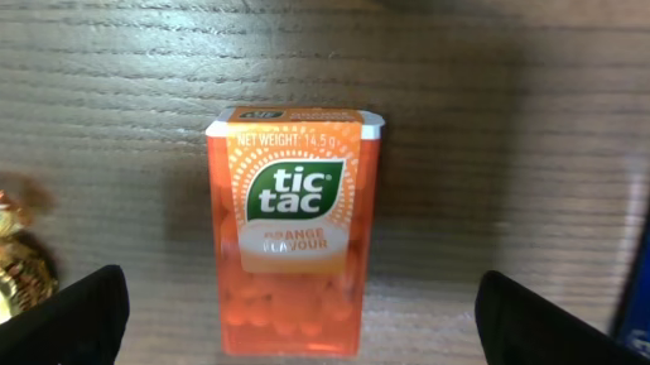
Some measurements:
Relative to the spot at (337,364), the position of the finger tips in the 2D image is higher.
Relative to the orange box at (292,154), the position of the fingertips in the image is lower.
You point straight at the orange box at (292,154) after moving 0.1 cm left and 3.4 cm up.
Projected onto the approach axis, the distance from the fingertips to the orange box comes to 0.7 cm.
